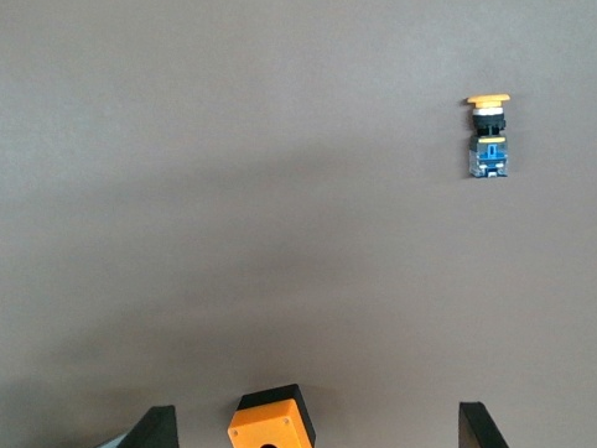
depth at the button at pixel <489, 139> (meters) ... 0.45
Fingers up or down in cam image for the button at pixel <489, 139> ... up
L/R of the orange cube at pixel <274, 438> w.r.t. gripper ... left
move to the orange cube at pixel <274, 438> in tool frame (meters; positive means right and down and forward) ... (-0.07, 0.19, 0.33)
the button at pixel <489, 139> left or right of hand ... right
